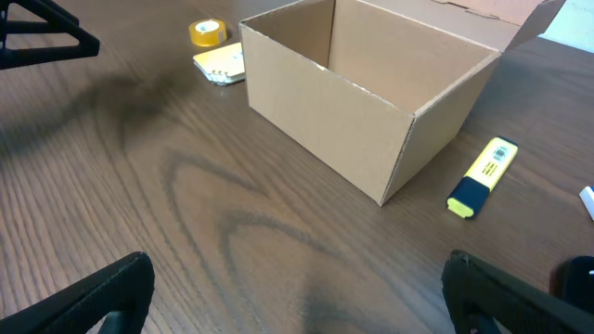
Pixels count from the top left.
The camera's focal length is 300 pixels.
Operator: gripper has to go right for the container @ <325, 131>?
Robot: yes
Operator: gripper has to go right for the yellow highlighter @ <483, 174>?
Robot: yes
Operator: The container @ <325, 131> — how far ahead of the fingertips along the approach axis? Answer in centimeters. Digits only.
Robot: 18.5
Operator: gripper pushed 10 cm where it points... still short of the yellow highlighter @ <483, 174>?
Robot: yes
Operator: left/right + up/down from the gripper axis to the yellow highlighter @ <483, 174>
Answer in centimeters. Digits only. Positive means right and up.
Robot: 16.9, -4.9
